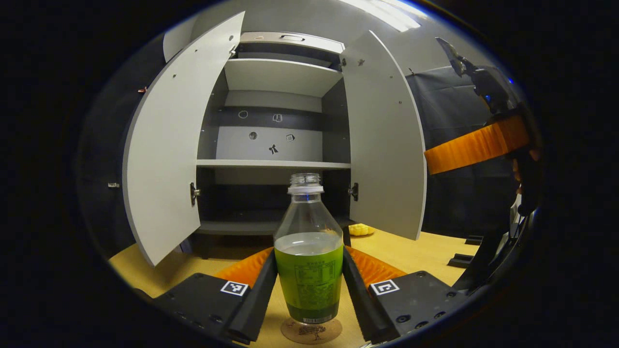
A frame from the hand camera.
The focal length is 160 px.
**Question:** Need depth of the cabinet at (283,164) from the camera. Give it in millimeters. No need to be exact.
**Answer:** 406 mm

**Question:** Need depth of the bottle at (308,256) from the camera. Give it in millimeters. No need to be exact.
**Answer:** 95 mm

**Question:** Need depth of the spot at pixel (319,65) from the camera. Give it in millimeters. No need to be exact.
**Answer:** 621 mm

